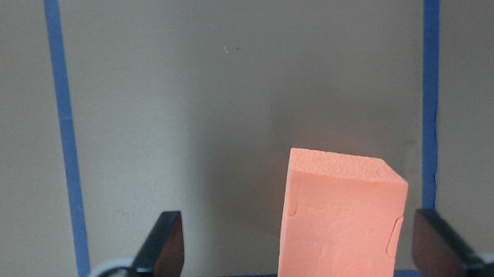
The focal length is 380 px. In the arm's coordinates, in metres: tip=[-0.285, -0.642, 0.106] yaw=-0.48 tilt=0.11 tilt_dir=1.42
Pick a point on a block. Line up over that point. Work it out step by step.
Block: at (343, 208)
Where the gripper would land: (296, 194)
Gap right in the picture ~ 0.024 m
Gap up in the picture ~ -0.008 m
Picture right, in the arm's axes = (cos(yaw), sin(yaw)) = (cos(-0.48), sin(-0.48)) = (0.887, -0.462)
Picture up, in the arm's axes = (-sin(yaw), cos(yaw)) = (0.462, 0.887)
Move = gap right * picture right + gap up * picture up = 0.024 * (0.887, -0.462) + (-0.008) * (0.462, 0.887) = (0.018, -0.018) m
Goal = tip + move = (-0.285, -0.642) + (0.018, -0.018) = (-0.267, -0.660) m
Length of the move = sqrt(0.018**2 + (-0.018)**2) = 0.025 m
Lined up before moving (within 0.02 m)? 0.025 >= 0.02, so no
